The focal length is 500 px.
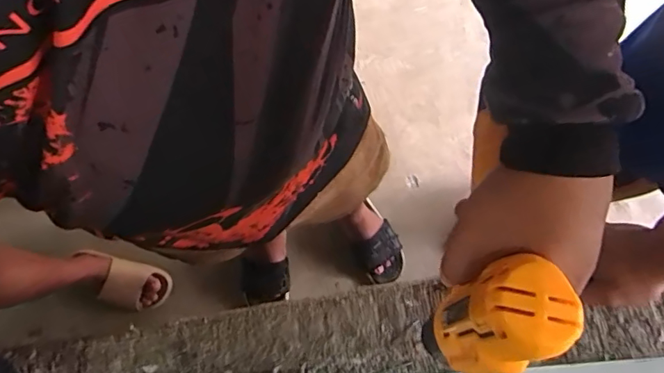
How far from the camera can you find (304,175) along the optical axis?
1.713 ft

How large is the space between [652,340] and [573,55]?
339 millimetres

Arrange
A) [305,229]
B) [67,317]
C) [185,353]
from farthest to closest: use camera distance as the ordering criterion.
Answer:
1. [305,229]
2. [67,317]
3. [185,353]

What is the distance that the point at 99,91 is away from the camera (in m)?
0.231

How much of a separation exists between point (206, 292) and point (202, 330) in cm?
79.2

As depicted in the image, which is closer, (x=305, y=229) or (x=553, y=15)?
(x=553, y=15)

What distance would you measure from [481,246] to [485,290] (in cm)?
3.7

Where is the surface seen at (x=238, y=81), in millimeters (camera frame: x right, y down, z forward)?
(-49, -55, 262)

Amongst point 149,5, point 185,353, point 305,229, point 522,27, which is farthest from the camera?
point 305,229

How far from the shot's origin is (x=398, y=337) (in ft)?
1.504

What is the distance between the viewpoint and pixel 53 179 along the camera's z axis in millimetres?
276

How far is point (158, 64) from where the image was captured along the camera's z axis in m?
0.230

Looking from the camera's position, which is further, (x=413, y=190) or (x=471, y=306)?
(x=413, y=190)

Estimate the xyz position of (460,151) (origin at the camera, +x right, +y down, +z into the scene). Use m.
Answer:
(0.357, -0.097, 1.368)

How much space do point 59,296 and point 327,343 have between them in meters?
0.899

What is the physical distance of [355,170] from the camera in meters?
0.636

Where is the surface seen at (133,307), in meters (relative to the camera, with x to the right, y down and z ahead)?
(-0.468, 0.285, 1.189)

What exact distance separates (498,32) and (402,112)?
1.171 meters

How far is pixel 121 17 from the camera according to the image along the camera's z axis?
20.5 cm

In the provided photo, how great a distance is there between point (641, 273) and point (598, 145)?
239mm

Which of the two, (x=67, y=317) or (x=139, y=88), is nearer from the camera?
(x=139, y=88)

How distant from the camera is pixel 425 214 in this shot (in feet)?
4.299

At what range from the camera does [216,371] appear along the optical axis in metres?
0.447
